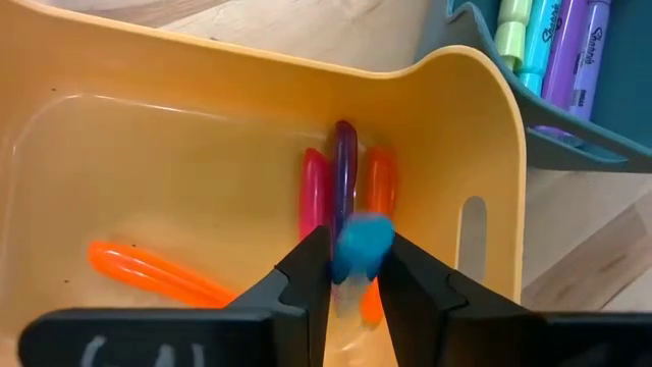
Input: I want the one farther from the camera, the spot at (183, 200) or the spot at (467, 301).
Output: the spot at (183, 200)
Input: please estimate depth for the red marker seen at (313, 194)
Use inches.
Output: 6.3 inches
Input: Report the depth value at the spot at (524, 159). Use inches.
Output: 4.3 inches
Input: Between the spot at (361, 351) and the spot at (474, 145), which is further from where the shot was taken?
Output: the spot at (361, 351)
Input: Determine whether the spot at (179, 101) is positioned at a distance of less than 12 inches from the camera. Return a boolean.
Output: true
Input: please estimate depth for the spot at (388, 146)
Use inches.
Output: 6.7 inches
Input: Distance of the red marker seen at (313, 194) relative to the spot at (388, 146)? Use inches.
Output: 1.8 inches
